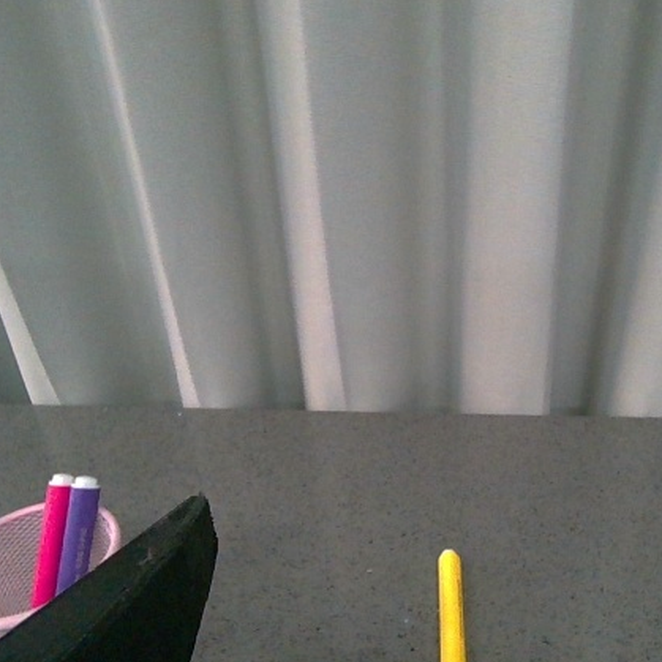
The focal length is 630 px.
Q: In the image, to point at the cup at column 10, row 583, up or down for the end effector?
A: Down.
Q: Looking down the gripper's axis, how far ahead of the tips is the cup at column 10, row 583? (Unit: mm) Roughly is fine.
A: About 180 mm.
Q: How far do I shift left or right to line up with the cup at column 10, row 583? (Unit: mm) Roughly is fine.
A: Left by 244 mm.
